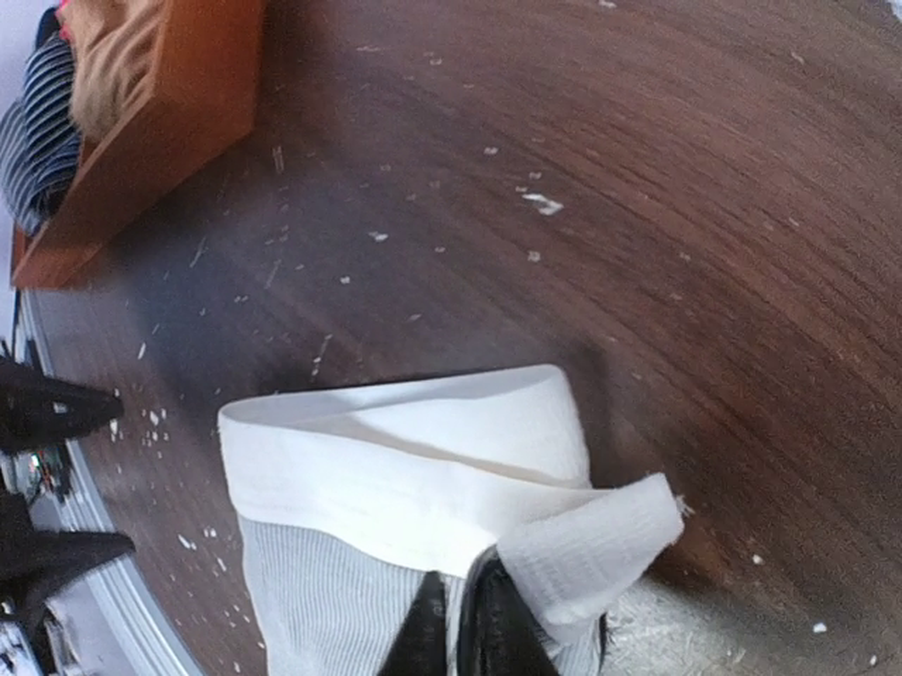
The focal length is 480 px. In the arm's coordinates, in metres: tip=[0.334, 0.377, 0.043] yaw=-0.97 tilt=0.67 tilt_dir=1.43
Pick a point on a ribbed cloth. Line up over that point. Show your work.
Ribbed cloth: at (330, 604)
Spot straight below the gripper: (520, 544)
Offset right in the picture ~ -0.061 m
Offset up in the picture ~ -0.031 m
Picture right, in the arm's axes = (cos(yaw), sin(yaw)) = (cos(-0.97), sin(-0.97)) = (0.565, -0.825)
Picture up, in the arm's axes = (-sin(yaw), cos(yaw)) = (0.825, 0.565)
Move = offset right * picture right + offset up * picture up = -0.061 * (0.565, -0.825) + (-0.031) * (0.825, 0.565) = (-0.060, 0.033) m
Target = tip + move = (0.334, 0.377) + (-0.060, 0.033) = (0.274, 0.410) m
Distance to move = sqrt((-0.060)**2 + 0.033**2) = 0.068 m
Lined up already (within 0.02 m)? 0.068 >= 0.02, so no
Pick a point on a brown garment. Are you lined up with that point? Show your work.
Brown garment: at (110, 31)
Spot straight below the gripper: (520, 544)
Offset right in the picture ~ -0.148 m
Offset up in the picture ~ 0.191 m
Picture right, in the arm's axes = (cos(yaw), sin(yaw)) = (cos(-0.97), sin(-0.97)) = (0.565, -0.825)
Picture up, in the arm's axes = (-sin(yaw), cos(yaw)) = (0.825, 0.565)
Move = offset right * picture right + offset up * picture up = -0.148 * (0.565, -0.825) + 0.191 * (0.825, 0.565) = (0.074, 0.230) m
Target = tip + move = (0.334, 0.377) + (0.074, 0.230) = (0.408, 0.607) m
Distance to move = sqrt(0.074**2 + 0.230**2) = 0.242 m
Lined up (within 0.02 m)? 0.242 >= 0.02, so no
